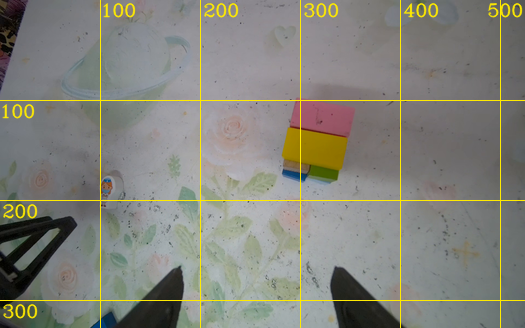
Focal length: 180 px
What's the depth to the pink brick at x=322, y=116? Approximately 0.186 meters
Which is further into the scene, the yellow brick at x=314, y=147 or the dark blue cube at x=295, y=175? The dark blue cube
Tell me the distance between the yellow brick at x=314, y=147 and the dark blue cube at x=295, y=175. Approximately 0.053 meters
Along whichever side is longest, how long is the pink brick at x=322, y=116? Approximately 0.059 meters
